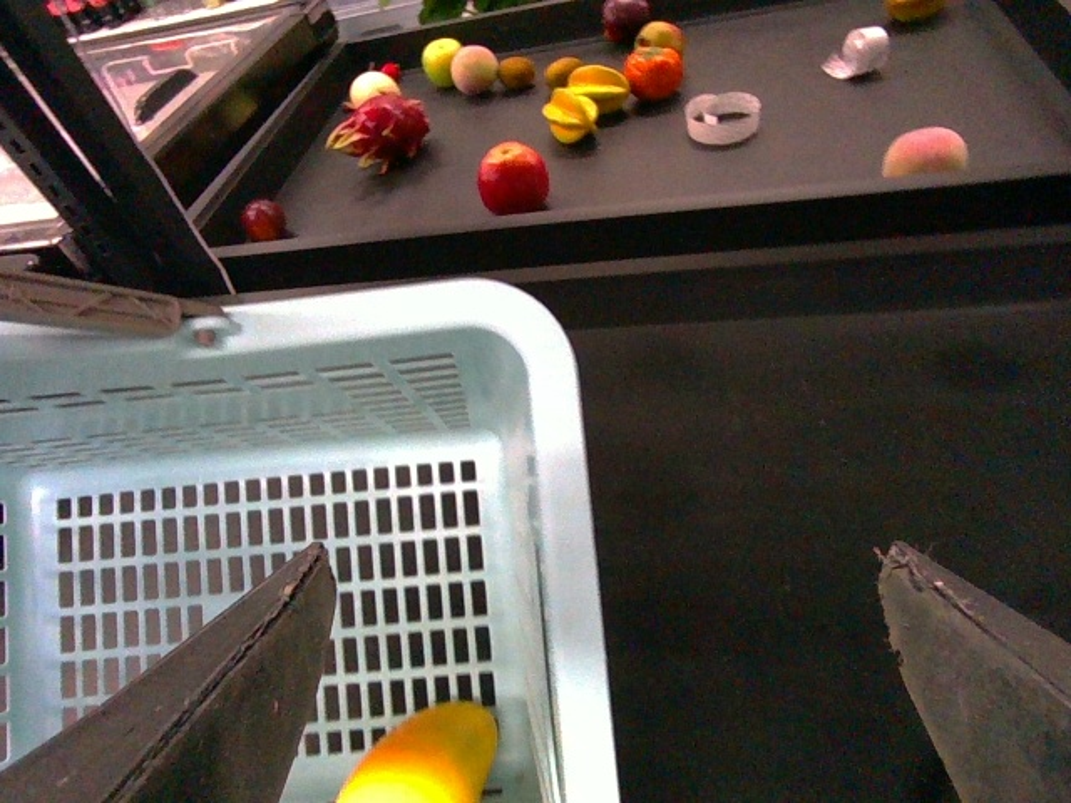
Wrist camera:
| the dragon fruit - width | 0.119 meters |
| depth reading for the mango | 0.325 meters |
| Euclidean the mango located at (420, 758)–the dragon fruit located at (382, 126) | 0.939 meters |
| the dragon fruit/the red apple farther from lens | The dragon fruit |
